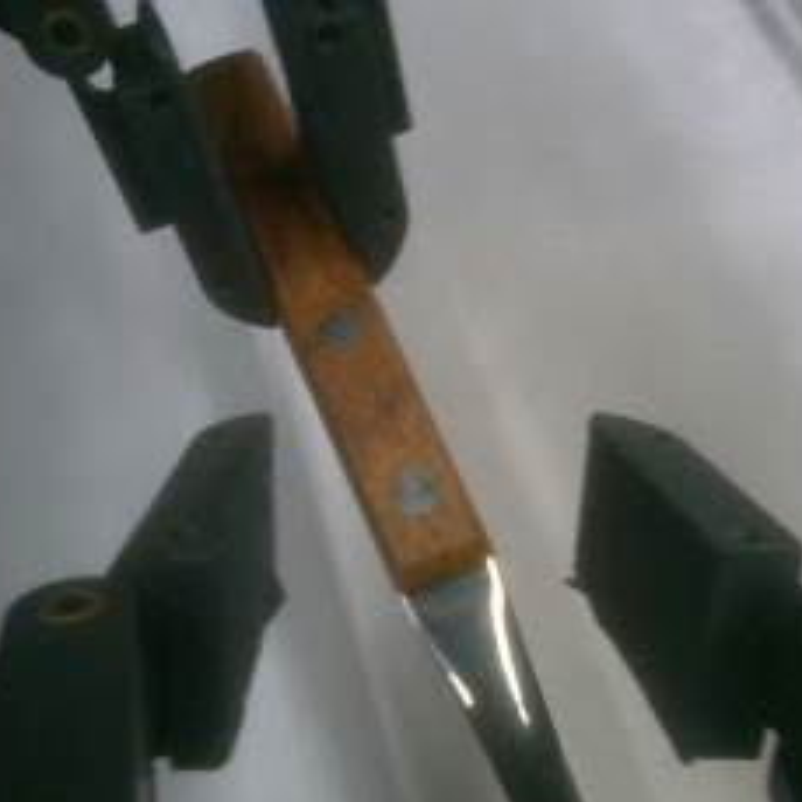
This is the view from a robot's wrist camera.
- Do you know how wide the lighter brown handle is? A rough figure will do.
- 14 mm
